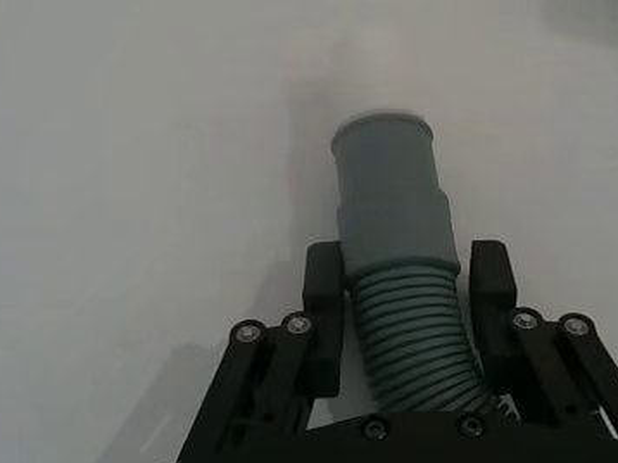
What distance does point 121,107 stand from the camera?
0.158m

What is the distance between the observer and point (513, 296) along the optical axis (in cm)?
13.7

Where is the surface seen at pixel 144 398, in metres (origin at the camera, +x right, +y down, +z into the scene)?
(-0.030, 0.030, 0.130)

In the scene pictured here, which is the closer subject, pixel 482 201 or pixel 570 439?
pixel 570 439

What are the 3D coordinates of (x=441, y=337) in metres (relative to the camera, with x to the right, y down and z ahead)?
(0.026, 0.021, 0.135)

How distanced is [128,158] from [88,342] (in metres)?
0.041

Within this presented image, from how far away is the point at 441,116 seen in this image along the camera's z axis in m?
0.158

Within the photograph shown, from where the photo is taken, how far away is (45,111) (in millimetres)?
158

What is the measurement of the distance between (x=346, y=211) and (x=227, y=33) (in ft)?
0.183

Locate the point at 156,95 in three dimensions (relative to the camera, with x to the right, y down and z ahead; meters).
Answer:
(-0.035, -0.031, 0.159)

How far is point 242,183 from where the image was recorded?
150mm

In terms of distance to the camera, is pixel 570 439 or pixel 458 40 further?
pixel 458 40

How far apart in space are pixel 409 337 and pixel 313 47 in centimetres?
7.5

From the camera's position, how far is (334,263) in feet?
0.477

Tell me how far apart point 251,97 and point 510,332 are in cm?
7.9

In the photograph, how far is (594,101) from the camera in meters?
0.161

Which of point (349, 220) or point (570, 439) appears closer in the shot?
point (570, 439)

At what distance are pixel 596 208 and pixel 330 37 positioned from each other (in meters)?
0.076

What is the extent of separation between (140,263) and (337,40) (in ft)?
0.236

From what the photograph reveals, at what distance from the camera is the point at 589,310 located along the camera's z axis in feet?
0.451

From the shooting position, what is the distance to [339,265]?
0.476 feet
